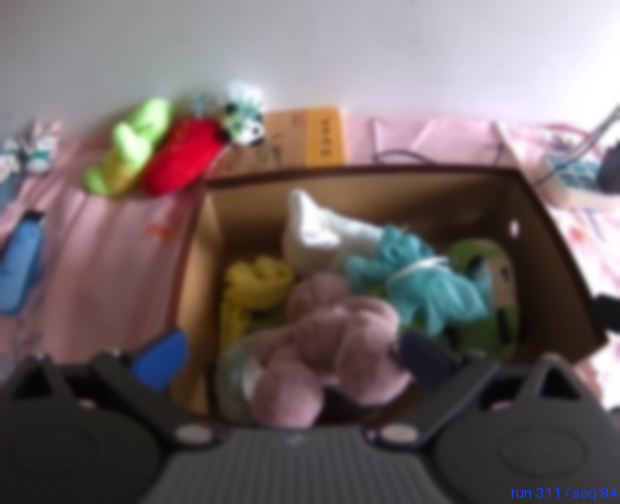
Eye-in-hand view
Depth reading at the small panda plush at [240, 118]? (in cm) about 48.6 cm
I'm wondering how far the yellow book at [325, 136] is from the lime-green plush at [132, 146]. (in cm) about 28.4 cm
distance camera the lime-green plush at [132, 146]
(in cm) about 42.8 cm
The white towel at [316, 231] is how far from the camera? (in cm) about 27.5 cm
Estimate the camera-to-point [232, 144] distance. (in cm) about 50.7 cm
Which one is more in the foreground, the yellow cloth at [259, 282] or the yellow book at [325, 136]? the yellow cloth
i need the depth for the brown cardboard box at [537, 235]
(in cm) about 28.6 cm
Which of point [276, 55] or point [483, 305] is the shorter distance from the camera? point [483, 305]
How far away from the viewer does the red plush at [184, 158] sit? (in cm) about 45.4 cm
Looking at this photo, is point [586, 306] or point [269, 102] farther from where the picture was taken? point [269, 102]
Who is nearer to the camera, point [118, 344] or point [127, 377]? point [127, 377]
